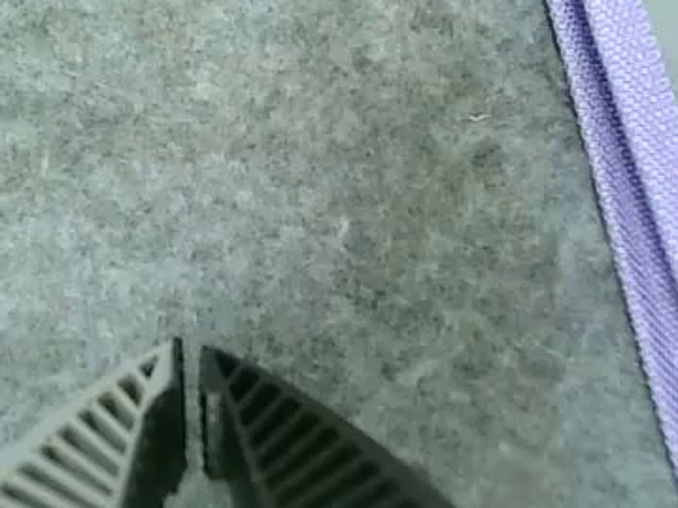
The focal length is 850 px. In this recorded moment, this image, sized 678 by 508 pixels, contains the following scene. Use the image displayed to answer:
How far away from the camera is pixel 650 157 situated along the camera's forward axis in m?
0.181

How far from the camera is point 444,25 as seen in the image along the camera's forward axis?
181mm

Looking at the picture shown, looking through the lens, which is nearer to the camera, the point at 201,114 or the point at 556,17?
the point at 201,114

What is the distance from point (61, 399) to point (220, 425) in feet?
0.124

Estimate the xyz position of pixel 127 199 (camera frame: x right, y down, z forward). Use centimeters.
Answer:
(-3.9, -1.0, 15.3)

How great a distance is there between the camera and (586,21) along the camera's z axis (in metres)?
0.187

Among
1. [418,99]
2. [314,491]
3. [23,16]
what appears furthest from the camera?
[418,99]

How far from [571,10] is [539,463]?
9.5cm

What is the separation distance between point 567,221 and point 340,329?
2.14 inches

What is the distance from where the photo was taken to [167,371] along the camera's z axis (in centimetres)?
12.2

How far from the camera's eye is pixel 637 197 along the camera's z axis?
182mm

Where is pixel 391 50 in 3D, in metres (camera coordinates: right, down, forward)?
(0.011, -0.042, 0.176)

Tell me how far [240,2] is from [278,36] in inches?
0.40

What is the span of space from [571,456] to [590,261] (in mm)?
39

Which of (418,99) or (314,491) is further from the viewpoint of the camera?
(418,99)

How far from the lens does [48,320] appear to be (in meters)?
0.144

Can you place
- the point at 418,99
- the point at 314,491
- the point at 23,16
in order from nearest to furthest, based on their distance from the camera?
the point at 314,491 < the point at 23,16 < the point at 418,99

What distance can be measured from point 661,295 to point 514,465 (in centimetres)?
4.7

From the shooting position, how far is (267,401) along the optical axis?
0.121 metres

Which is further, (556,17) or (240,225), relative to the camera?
(556,17)

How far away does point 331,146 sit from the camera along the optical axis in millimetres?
167

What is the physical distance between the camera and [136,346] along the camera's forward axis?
148 millimetres

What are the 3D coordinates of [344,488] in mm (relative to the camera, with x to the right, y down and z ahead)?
(1, 27, 99)
